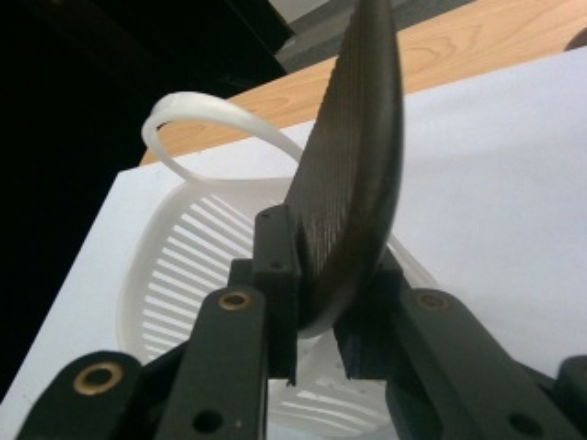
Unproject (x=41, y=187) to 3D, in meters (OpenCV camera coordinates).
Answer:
(-0.707, -0.090, 1.076)

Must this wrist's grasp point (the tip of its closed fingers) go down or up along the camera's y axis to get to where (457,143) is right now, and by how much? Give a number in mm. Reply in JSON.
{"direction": "up", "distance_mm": 49}

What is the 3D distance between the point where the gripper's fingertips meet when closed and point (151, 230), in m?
0.128

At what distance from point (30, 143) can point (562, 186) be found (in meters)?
1.238

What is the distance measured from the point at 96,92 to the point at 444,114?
1253 mm

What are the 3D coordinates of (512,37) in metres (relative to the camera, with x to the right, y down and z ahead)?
(0.144, -0.120, 0.268)

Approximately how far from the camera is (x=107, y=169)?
1.232m

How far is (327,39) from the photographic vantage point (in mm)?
1624

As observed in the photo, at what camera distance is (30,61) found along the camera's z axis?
1.068 m

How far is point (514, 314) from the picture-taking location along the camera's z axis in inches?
6.78

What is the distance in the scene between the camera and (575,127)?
0.194m

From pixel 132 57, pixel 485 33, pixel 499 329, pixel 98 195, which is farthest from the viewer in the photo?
pixel 132 57

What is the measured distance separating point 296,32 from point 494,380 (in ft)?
6.393

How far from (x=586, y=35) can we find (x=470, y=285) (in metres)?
0.168

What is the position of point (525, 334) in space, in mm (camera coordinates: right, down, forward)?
(94, 47, 166)

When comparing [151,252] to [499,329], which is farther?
[151,252]

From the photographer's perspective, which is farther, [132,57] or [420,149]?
[132,57]

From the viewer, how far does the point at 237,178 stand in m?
0.360

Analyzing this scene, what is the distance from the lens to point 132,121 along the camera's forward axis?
131.3 centimetres

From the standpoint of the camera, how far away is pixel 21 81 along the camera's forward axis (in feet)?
3.440

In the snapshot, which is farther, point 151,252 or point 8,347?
point 8,347

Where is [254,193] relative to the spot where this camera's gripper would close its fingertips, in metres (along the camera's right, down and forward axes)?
(-0.021, -0.019, 0.070)

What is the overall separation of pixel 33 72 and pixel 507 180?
1.270 metres

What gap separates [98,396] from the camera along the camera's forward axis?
0.172 feet

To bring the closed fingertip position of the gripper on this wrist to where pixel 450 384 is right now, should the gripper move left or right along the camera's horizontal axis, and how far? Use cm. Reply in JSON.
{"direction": "right", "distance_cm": 1.8}

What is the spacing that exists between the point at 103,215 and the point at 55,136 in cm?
77.5

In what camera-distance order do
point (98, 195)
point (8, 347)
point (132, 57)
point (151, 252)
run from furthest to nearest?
point (132, 57)
point (98, 195)
point (8, 347)
point (151, 252)
